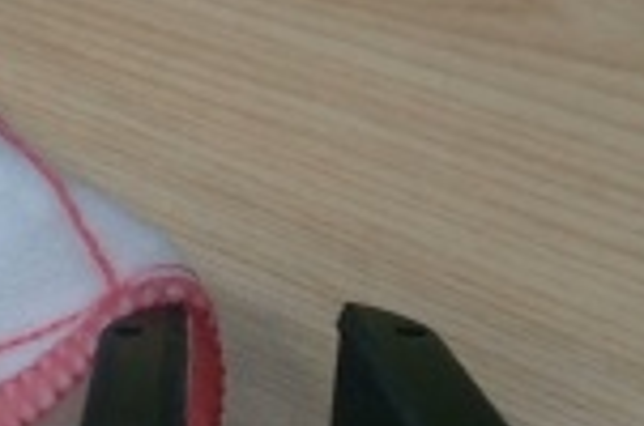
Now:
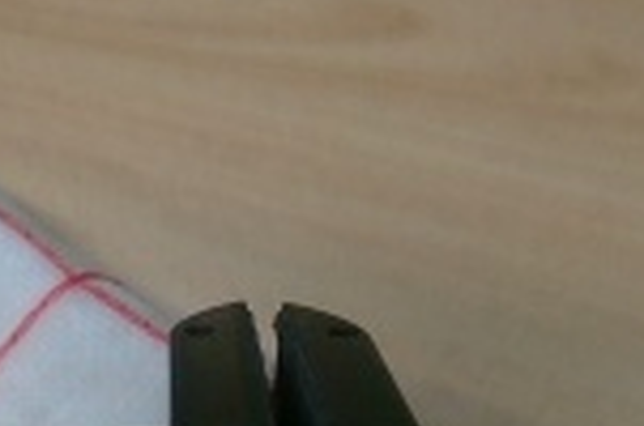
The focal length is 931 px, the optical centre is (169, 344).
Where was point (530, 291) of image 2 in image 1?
[446, 186]
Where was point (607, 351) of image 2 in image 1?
[512, 242]
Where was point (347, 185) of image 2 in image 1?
[282, 81]
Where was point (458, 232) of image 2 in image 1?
[383, 130]
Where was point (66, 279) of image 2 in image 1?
[7, 141]
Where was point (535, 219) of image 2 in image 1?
[454, 124]
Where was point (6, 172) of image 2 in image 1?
out of view
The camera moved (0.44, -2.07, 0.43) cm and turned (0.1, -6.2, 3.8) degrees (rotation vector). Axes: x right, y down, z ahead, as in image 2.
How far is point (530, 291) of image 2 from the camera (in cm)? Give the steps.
Same point in image 1: (446, 186)
Lens distortion: small
Without the rotation = (446, 186) rotated by (-0.1, 6.2, -3.8) degrees = (548, 159)
Disparity in y = 159 - 291 = -132 px
Pixels from centre = 159 - 344 = -185 px
Depth = (focal length · move down - pixels from centre · move ahead) / disparity = (931 · (-2.07) - (-185) · 0.43) / (-132) = (-1927.17 - (-79.55)) / (-132) = -1847.62 / (-132) = 14.0 cm
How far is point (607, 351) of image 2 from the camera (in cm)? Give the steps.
Same point in image 1: (512, 242)
Lens distortion: small
Without the rotation = (512, 242) rotated by (-0.1, 6.2, -3.8) degrees = (623, 212)
Disparity in y = 212 - 351 = -139 px
Pixels from centre = 212 - 344 = -132 px
Depth = (focal length · move down - pixels from centre · move ahead) / disparity = (931 · (-2.07) - (-132) · 0.43) / (-139) = (-1927.17 - (-56.76)) / (-139) = -1870.41 / (-139) = 13.5 cm
